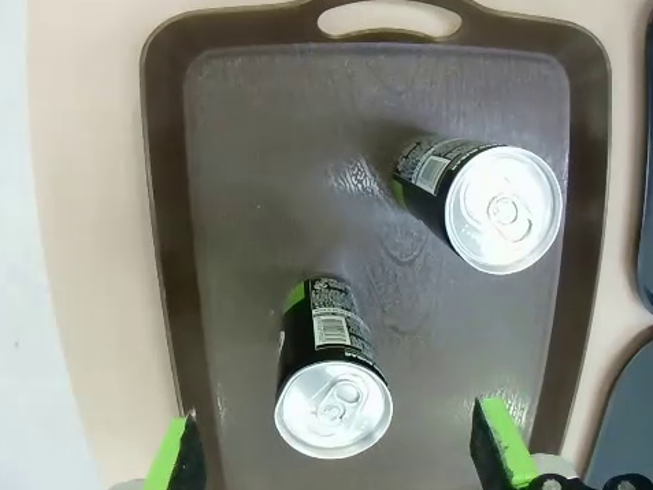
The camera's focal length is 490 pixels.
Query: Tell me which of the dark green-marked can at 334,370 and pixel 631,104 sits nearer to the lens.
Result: The dark green-marked can at 334,370
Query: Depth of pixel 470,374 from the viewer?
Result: 13.4 inches
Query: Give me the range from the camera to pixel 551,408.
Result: 13.7 inches
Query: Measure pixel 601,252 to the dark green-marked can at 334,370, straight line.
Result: 8.3 inches
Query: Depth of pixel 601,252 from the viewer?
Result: 11.7 inches
